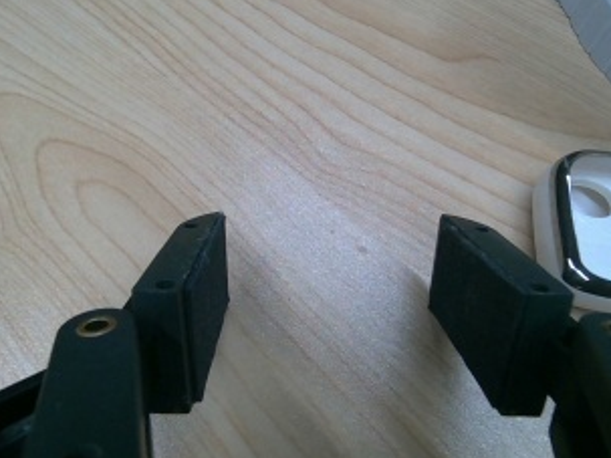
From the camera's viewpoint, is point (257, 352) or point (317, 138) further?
point (317, 138)

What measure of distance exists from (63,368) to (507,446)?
0.09 m

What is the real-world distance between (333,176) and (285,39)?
6.3 cm

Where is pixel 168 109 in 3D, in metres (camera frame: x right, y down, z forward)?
(-0.044, -0.038, 0.138)

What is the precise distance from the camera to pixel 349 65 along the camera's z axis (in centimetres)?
15.0

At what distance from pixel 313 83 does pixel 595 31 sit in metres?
0.10

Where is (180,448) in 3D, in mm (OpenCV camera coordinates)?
(-26, 46, 90)

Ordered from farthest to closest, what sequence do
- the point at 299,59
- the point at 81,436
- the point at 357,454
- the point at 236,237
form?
the point at 299,59, the point at 236,237, the point at 357,454, the point at 81,436

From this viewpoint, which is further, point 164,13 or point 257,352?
point 164,13

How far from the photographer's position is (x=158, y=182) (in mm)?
124

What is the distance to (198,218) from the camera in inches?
3.61

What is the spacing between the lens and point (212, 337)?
3.14 inches

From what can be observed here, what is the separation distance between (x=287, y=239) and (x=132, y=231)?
0.04m

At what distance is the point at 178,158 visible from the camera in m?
0.13

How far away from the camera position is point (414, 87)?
14.6 centimetres

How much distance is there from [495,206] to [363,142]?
42 millimetres

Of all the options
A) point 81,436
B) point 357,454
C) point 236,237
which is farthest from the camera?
point 236,237

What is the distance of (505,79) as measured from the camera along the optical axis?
0.487ft

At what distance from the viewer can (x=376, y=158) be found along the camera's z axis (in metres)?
0.13

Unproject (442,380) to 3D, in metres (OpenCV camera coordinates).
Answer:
(0.031, 0.034, 0.099)

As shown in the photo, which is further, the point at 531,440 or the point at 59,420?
the point at 531,440

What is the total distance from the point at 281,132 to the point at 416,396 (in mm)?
83

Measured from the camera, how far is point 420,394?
9.7 centimetres
